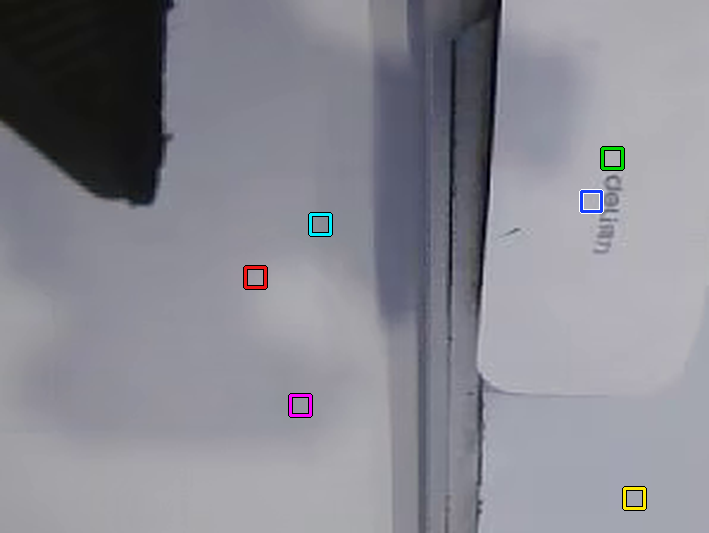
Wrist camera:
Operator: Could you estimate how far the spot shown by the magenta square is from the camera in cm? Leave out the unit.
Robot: 37.8
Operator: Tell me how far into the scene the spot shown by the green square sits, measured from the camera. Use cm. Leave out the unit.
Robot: 28.4
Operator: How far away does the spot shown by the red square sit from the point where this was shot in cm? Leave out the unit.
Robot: 35.4
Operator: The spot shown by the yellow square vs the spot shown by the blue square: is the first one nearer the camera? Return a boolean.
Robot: false
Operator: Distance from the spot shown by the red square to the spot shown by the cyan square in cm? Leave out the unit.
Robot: 2.7
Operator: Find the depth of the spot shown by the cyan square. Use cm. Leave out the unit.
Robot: 34.3
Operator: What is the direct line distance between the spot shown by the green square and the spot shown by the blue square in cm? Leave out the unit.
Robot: 1.2
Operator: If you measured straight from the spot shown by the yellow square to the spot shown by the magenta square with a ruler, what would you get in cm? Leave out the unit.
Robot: 11.7
